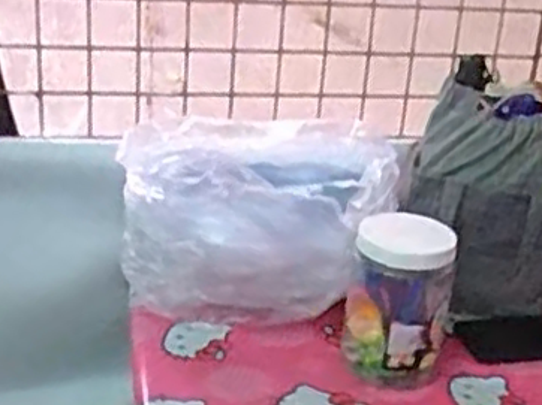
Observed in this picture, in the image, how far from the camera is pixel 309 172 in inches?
41.56

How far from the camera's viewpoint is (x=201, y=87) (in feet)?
3.632

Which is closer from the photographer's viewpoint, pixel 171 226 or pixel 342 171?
pixel 171 226

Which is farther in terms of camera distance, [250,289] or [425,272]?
[250,289]

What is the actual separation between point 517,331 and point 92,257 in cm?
51.4

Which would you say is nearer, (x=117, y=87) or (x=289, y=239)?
(x=289, y=239)

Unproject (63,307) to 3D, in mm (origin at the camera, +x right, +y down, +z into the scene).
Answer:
(-257, 130, 1140)

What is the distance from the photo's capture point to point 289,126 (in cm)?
106.4

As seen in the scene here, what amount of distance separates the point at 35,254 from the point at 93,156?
0.150 meters

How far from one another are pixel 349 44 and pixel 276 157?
7.49 inches

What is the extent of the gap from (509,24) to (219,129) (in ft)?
1.296

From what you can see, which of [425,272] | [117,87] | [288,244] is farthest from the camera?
[117,87]

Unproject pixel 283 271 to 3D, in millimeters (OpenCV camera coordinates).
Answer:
(13, 72, 961)

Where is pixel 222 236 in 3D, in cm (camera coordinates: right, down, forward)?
(-4.9, 3.5, 92.4)

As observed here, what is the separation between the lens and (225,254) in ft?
3.139

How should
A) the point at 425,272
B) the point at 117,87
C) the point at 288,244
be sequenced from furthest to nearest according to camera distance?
the point at 117,87, the point at 288,244, the point at 425,272

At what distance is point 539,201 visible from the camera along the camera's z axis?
3.318ft

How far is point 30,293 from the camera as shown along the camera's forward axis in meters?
1.137

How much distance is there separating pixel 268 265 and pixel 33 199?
1.038 feet

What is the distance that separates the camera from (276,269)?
3.158ft

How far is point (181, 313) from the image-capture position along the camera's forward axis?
101.1 cm

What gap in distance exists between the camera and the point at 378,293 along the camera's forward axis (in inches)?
37.74

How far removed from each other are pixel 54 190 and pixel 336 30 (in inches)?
15.30
